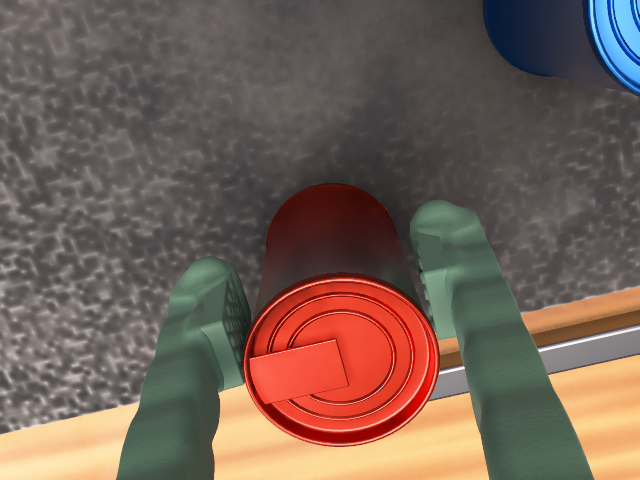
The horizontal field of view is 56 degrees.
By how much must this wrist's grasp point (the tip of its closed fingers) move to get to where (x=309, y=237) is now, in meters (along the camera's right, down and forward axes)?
(-0.005, -0.010, -0.008)

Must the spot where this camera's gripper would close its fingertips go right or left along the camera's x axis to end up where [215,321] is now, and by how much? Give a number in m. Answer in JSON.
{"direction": "left", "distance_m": 0.027}

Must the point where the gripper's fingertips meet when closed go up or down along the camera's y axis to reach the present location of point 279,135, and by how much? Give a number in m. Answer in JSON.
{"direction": "up", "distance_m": 0.045}

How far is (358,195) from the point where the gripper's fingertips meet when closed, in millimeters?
41

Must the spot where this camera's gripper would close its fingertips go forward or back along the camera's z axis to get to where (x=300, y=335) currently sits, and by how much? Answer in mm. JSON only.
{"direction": "back", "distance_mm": 28}

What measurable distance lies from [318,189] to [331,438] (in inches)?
3.41

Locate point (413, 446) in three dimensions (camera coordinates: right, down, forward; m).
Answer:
(0.041, 0.090, 0.261)

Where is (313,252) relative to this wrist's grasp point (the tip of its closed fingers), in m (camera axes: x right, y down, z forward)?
(-0.004, -0.006, -0.019)

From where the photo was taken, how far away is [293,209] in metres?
0.198

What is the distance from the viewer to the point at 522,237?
22.0 centimetres

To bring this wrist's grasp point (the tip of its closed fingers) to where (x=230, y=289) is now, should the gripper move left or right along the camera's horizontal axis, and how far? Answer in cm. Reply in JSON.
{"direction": "left", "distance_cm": 2.7}

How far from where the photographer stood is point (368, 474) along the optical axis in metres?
0.266

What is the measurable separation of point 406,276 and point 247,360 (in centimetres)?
4.7

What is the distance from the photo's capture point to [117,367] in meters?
0.237

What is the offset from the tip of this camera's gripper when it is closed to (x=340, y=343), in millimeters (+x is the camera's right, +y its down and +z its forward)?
(3, 16, -27)

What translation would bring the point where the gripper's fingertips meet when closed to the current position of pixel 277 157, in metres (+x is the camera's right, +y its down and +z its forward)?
(-0.017, -0.038, 0.036)

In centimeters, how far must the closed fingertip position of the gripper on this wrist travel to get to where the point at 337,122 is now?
5.9

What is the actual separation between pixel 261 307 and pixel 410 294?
0.036 metres

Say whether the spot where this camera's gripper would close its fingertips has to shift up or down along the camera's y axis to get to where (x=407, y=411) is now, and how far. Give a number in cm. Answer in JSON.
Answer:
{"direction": "down", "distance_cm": 3.4}

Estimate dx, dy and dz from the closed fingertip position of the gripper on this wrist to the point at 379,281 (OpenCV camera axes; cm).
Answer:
(1.1, 0.0, -3.6)
